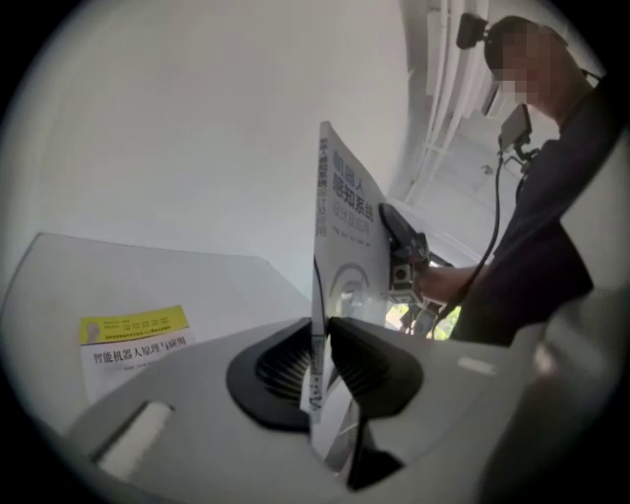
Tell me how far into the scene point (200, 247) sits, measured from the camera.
About 15.6 inches from the camera.
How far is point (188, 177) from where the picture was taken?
Its depth is about 10.8 inches.
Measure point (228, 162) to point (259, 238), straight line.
roughly 12.4 inches
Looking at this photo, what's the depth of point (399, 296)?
Close to 9.0 inches.
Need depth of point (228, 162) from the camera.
The depth is 13.1 inches.
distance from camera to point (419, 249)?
The depth is 8.9 inches.
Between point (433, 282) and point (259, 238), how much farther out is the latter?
13.9 inches.
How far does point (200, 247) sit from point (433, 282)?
Best guess: 24.0 inches.
